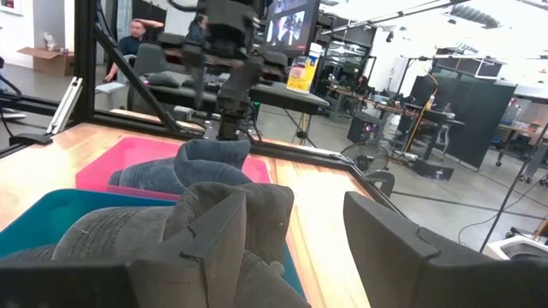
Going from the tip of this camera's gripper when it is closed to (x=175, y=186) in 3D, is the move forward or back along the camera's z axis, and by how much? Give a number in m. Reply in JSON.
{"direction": "forward", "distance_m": 0.250}

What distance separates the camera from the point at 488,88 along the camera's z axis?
3.908m

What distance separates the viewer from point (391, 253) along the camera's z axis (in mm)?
72

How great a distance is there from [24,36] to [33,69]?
42.3 centimetres

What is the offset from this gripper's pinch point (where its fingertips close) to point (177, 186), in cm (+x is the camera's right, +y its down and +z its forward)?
(-13.4, 2.3, 25.0)

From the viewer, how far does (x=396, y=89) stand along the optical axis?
476.7 cm

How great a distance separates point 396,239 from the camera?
0.070m

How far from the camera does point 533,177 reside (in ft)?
13.960

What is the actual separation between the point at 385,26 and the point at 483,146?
2478 millimetres

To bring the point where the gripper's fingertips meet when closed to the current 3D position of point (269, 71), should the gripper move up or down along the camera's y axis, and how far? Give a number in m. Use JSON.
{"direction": "up", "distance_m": 0.148}

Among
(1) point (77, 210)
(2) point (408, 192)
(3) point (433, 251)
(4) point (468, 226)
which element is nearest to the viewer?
(3) point (433, 251)

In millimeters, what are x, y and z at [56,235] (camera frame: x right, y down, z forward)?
(-232, 87, 295)

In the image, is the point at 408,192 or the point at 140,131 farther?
the point at 408,192

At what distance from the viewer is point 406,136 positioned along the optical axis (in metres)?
4.055

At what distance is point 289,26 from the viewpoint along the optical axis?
1.155 meters

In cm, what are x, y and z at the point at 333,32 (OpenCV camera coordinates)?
(108.7, -219.5, 490.9)

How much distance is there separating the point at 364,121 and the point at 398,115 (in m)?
0.572

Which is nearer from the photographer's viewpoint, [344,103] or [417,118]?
[417,118]

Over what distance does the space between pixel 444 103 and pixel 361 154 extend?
224.5cm

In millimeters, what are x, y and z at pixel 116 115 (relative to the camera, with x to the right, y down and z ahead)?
(-420, -106, 739)

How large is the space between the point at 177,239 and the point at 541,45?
5546 mm

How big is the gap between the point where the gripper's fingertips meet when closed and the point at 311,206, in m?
0.459

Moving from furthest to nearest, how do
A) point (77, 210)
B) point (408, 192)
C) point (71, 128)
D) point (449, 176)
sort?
point (449, 176) > point (408, 192) > point (71, 128) > point (77, 210)

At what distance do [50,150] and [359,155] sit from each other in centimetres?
270.2

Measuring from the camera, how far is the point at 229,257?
0.076 m

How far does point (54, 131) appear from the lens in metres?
0.580

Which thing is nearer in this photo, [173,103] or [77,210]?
[77,210]
